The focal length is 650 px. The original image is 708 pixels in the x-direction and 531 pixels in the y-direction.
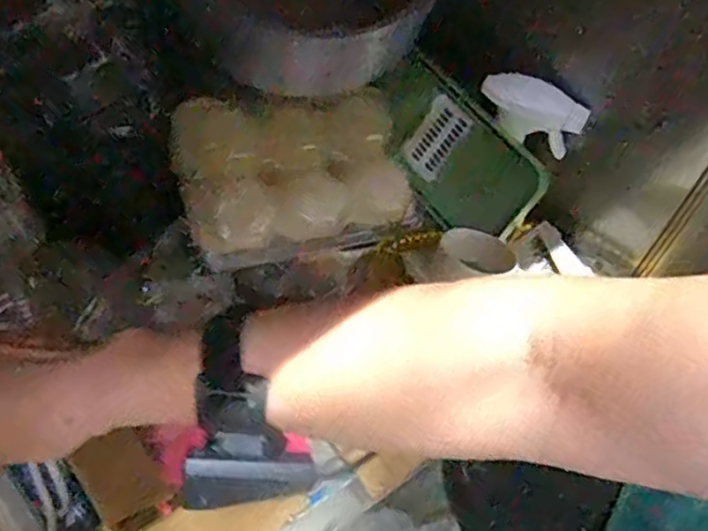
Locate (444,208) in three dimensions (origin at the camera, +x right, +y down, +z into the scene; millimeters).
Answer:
(87, -55, 630)

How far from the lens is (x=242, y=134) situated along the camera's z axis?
0.587m

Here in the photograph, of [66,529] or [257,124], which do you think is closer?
[66,529]

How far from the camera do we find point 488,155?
0.595 metres

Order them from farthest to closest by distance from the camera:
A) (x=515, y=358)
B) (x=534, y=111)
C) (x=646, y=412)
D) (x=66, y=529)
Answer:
(x=534, y=111) → (x=66, y=529) → (x=515, y=358) → (x=646, y=412)

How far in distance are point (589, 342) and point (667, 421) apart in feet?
0.129

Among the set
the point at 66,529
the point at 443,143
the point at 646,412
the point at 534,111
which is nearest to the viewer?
the point at 646,412

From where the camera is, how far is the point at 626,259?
0.653m

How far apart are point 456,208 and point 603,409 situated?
0.377 meters

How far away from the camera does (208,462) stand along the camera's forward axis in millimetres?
333

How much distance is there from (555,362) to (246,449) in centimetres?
16.6

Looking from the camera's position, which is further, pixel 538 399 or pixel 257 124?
pixel 257 124

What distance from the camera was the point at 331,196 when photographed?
0.601 metres

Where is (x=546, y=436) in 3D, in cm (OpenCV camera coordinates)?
(8.2, 7.3, 28.4)

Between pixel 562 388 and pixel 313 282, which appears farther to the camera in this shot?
pixel 313 282

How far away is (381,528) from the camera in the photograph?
1.862ft

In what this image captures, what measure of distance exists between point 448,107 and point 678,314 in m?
0.410

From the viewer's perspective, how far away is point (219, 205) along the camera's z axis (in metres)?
0.578

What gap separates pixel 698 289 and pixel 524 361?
72 millimetres

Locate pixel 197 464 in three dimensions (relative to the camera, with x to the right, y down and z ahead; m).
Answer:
(-0.081, 0.103, 0.331)

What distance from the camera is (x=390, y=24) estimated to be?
592 mm

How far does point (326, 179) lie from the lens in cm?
60.1
